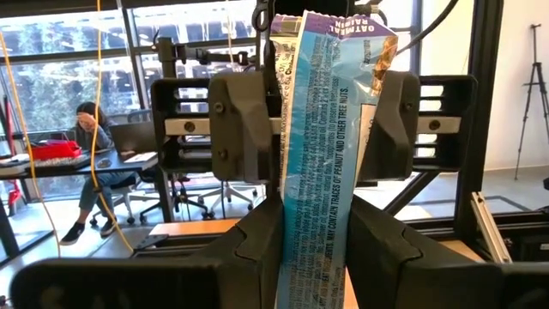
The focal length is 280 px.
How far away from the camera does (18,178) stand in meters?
1.687

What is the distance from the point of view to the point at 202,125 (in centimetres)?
17.0

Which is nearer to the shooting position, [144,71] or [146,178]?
[146,178]

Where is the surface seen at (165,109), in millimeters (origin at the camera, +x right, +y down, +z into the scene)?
(-67, -29, 166)

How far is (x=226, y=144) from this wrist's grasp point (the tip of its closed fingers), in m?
0.067

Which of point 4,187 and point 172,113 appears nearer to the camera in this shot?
point 172,113

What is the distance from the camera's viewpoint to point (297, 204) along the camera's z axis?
0.089 meters

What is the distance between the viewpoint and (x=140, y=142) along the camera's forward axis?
2.062m

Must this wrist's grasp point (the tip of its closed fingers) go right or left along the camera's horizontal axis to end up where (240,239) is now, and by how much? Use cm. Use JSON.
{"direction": "left", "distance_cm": 1.9}

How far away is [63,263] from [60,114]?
3.837 meters

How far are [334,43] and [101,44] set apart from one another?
369.6 cm

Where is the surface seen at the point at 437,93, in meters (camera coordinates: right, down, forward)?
(0.102, -0.040, 0.175)

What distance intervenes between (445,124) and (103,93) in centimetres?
363.3

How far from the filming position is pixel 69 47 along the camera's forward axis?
297.1 centimetres

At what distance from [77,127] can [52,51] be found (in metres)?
1.280

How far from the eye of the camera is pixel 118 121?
220.4 cm

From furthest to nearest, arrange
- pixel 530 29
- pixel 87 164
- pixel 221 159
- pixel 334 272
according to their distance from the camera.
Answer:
pixel 530 29, pixel 87 164, pixel 221 159, pixel 334 272

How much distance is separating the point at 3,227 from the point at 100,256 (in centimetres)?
82.1

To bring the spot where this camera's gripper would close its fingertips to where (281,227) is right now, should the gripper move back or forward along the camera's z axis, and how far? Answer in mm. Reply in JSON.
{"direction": "back", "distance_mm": 22}

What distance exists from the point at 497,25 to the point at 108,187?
9.331ft

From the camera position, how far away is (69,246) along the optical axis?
2316 millimetres

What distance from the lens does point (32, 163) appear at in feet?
5.501

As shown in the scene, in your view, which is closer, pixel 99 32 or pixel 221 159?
pixel 221 159

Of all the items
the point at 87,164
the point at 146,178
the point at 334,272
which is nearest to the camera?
the point at 334,272

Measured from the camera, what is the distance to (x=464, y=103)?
0.529 feet

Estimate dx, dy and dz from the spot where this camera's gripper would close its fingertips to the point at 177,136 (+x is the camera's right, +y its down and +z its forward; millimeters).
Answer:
(-73, -32, 66)

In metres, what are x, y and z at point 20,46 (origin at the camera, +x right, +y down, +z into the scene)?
(-2.729, -1.171, 2.924)
